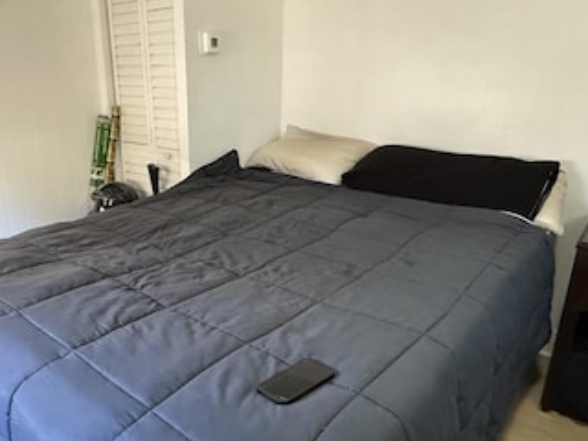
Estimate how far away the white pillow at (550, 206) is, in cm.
187.4
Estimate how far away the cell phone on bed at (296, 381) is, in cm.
90.6
